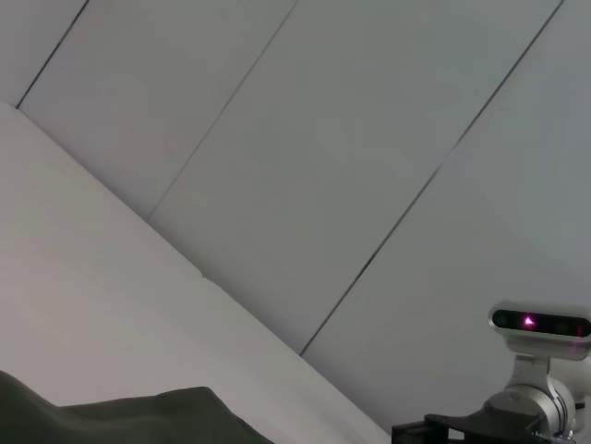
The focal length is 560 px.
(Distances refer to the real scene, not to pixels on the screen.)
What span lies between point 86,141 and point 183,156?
22.5 cm

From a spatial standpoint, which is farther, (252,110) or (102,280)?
(252,110)

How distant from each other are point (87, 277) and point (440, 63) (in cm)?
66.1

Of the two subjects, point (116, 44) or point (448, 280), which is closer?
point (448, 280)

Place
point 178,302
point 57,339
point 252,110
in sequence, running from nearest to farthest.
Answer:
point 57,339, point 178,302, point 252,110

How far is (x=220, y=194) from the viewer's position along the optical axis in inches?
41.37

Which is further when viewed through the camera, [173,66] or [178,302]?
[173,66]

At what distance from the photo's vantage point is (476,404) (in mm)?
873

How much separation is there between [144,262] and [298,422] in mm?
331

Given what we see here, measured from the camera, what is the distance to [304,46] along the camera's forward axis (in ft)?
3.404

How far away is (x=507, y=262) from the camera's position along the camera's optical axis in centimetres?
87.6

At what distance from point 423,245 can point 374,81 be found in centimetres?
29.9

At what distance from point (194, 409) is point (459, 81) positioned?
70.1 centimetres

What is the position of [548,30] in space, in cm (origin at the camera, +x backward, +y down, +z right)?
(-90.2, -30.9, 41.0)

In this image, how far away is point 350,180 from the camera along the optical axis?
97.4 centimetres

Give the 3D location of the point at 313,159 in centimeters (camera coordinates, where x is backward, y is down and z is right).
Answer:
(-100.2, -11.8, 4.3)

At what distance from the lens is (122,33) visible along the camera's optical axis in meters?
1.162

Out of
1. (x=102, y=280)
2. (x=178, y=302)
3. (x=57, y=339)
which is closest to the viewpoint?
(x=57, y=339)

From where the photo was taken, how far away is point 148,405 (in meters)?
0.458

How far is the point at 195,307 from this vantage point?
0.793 metres

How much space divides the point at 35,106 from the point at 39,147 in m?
0.210

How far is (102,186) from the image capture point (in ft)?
3.570

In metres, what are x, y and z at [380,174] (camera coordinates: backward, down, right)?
(-0.959, -0.088, 0.156)
